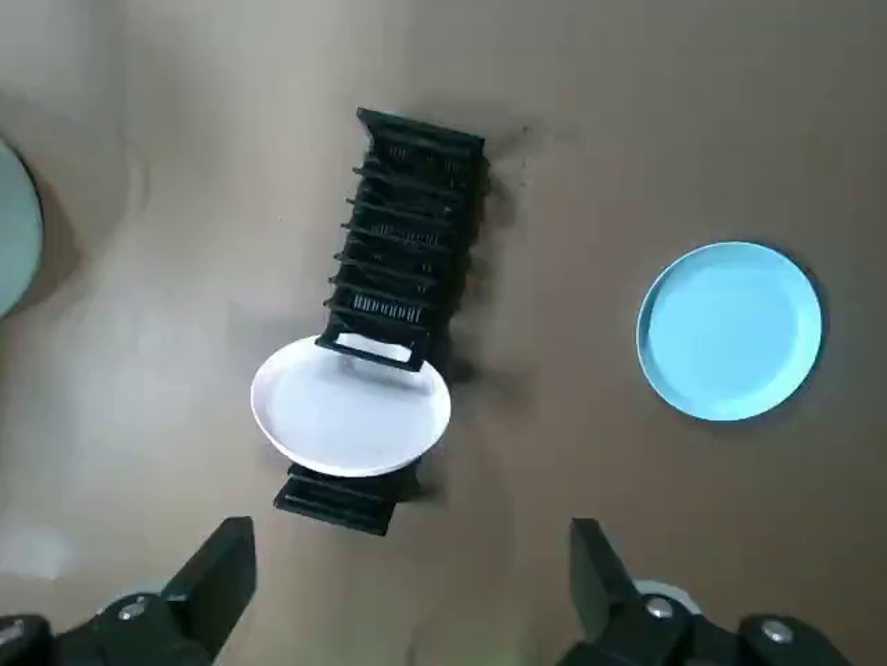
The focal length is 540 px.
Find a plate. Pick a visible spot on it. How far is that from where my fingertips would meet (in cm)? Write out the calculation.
Where the fingertips would meet: pixel (415, 523), depth ≈ 15.6 cm
Plate: pixel (731, 315), depth ≈ 55.6 cm
Ahead = object depth - fingertip depth = 55.6 - 15.6 = 40.0 cm
Right of the fingertips ≈ 30.6 cm
Down from the fingertips ≈ -7.5 cm
Total distance = √(ahead² + right² + down²) = √(40.0² + 30.6² + (-7.5)²) = 50.9 cm
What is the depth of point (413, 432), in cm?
49.7
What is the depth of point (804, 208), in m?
0.540
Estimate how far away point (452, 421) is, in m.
0.599
